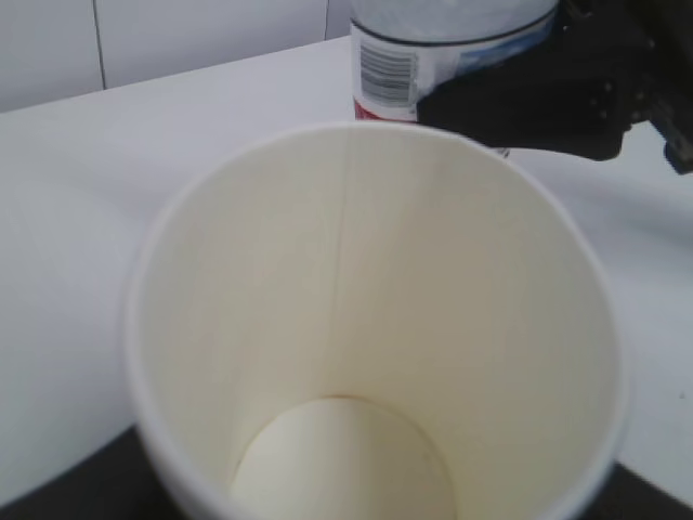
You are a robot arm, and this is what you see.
pixel 17,37 depth estimate (millimeters): 358
pixel 126,216 depth value (millimeters): 279
depth of pixel 78,169 (millimeters): 311
excess range of pixel 4,179 relative to pixel 342,473 (millimeters): 141
